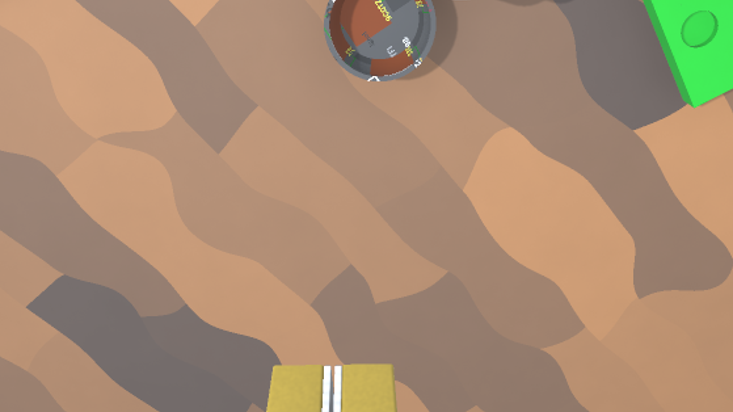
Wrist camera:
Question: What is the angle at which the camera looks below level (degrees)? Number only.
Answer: 65

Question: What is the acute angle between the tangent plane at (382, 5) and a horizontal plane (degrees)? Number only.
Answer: 0

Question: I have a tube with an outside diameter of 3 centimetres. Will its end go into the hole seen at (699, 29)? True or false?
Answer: false

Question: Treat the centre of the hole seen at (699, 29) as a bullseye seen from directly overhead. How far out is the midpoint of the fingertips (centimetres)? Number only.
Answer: 20

